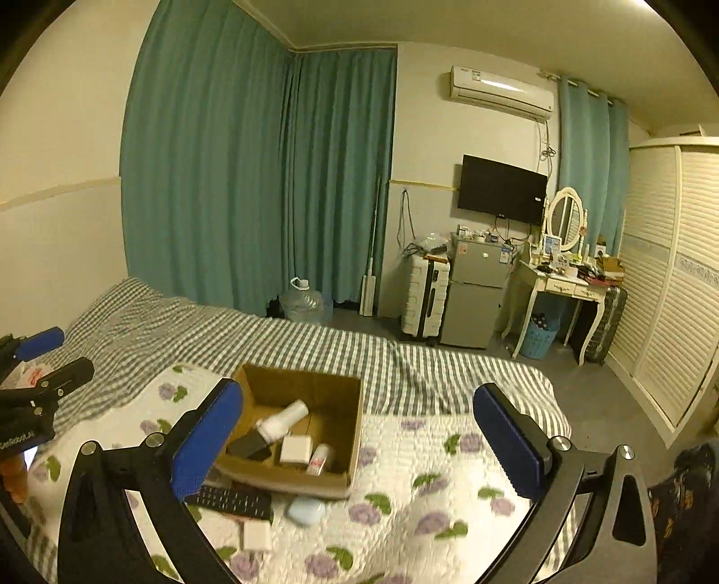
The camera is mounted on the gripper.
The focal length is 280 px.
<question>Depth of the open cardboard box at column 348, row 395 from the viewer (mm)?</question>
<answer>The camera is 460 millimetres from the open cardboard box at column 348, row 395.</answer>
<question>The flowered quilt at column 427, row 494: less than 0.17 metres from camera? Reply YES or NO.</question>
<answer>NO.</answer>
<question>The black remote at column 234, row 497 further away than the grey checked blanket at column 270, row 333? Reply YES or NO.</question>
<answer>NO.</answer>
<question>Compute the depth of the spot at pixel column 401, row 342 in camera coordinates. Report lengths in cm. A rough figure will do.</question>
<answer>The spot at pixel column 401, row 342 sits about 205 centimetres away.</answer>
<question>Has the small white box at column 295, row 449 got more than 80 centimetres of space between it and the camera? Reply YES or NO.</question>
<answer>NO.</answer>
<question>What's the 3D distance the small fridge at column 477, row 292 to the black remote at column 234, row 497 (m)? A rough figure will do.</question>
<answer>Around 1.85 metres.</answer>
